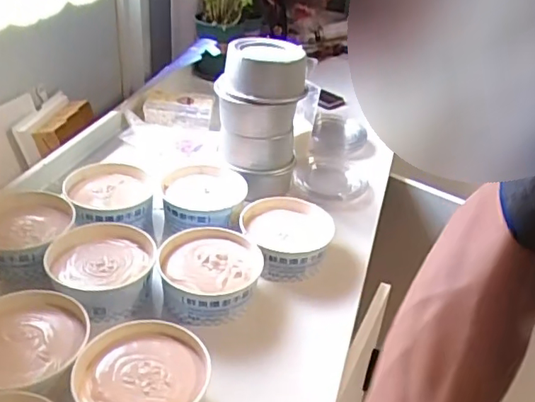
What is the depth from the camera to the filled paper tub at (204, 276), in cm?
85.5
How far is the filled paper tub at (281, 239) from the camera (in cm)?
95.6
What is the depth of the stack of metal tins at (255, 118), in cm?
106.9
